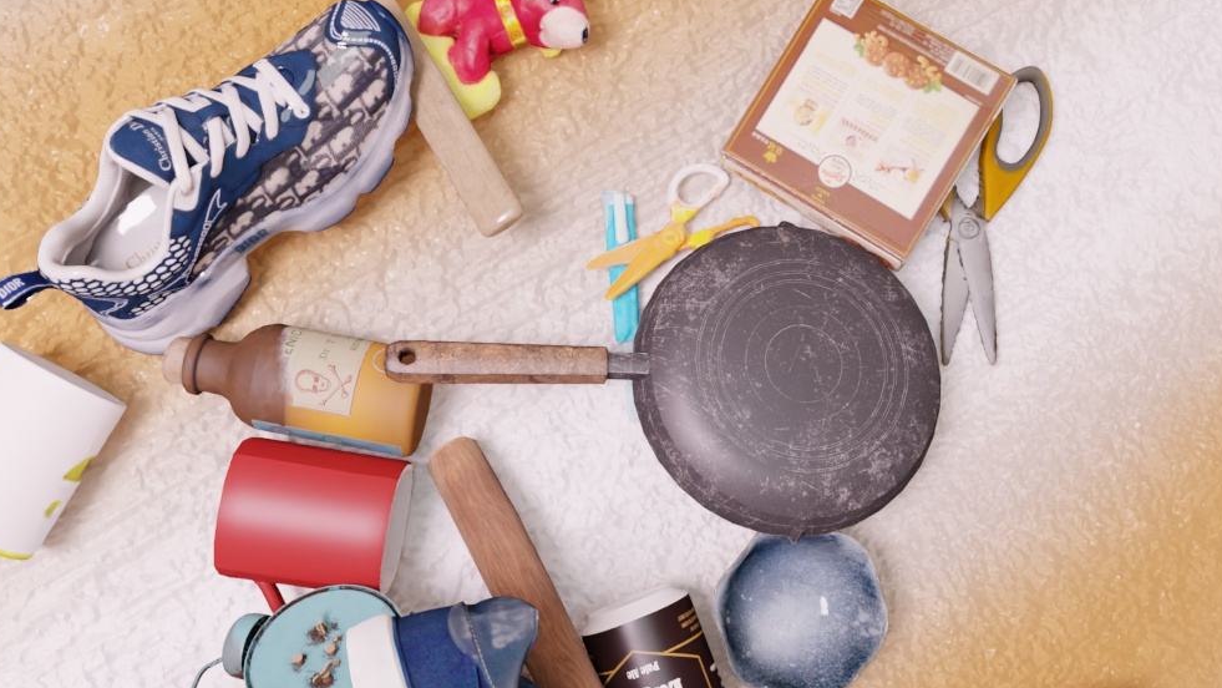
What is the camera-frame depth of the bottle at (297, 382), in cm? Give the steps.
Edges: (163, 355), (430, 406)
Actual span across the view ≈ 16.9 cm
Span in pixels = √((430 − 163)² + (406 − 355)²) = 272 px
Focal length ≈ 1140 px
Depth = focal length × actual span / span in pixels = 1140 × 16.9 / 272 = 70.8 cm
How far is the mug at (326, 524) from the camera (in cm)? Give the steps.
Edges: (215, 524), (407, 524)
Actual span across the view ≈ 11.6 cm
Span in pixels = 407 − 215 = 192 px
Depth = focal length × actual span / span in pixels = 1140 × 11.6 / 192 = 68.9 cm
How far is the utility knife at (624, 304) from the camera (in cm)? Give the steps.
Edges: (616, 190), (634, 420)
Actual span across the view ≈ 15.3 cm
Span in pixels = √((634 − 616)² + (420 − 190)²) = 231 px
Depth = focal length × actual span / span in pixels = 1140 × 15.3 / 231 = 75.5 cm
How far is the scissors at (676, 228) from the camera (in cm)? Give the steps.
Edges: (604, 296), (757, 218)
Actual span across the view ≈ 11.4 cm
Span in pixels = √((757 − 604)² + (296 − 218)²) = 172 px
Depth = focal length × actual span / span in pixels = 1140 × 11.4 / 172 = 75.6 cm
